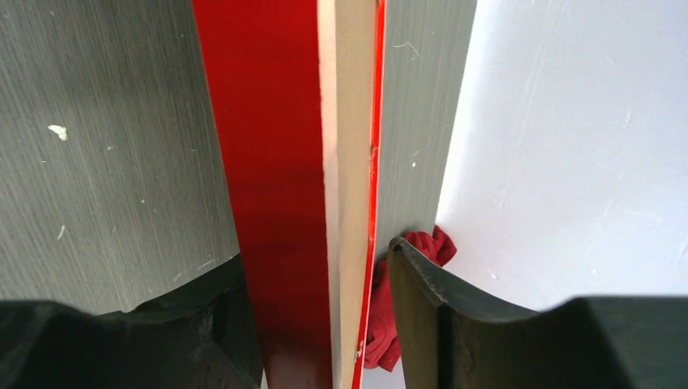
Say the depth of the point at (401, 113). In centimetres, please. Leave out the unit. 45.0
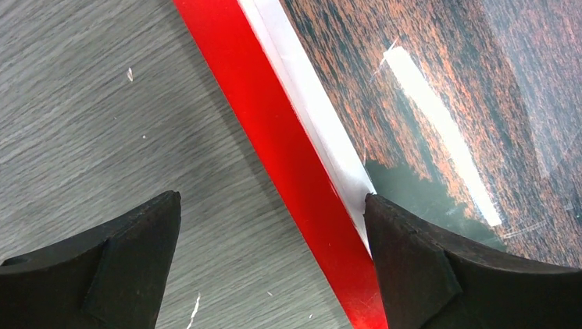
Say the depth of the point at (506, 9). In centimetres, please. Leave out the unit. 13.9
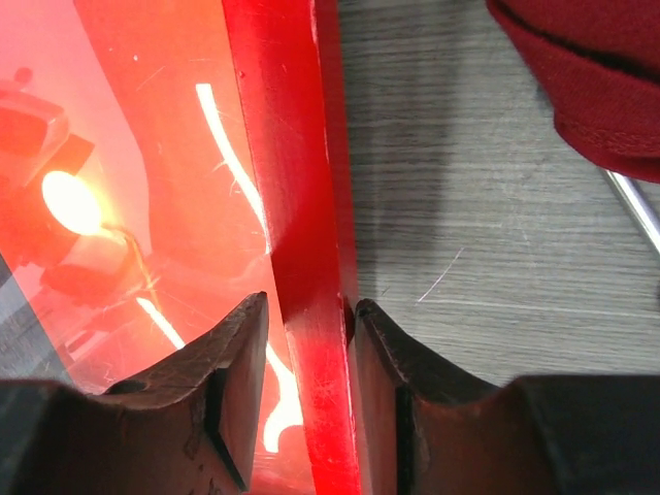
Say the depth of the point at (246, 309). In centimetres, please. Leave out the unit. 12.9
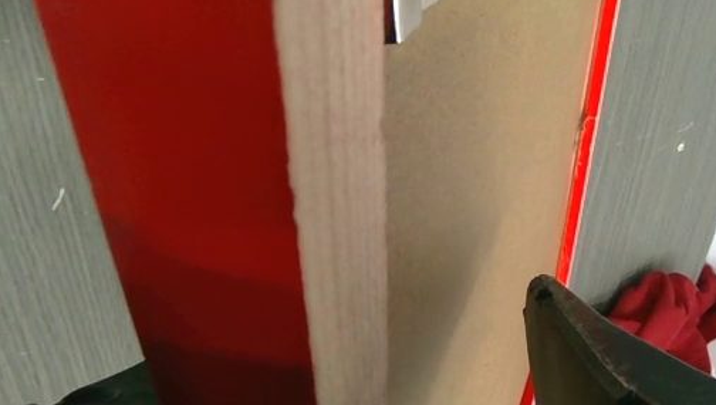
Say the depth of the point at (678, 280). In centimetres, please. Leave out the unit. 49.8
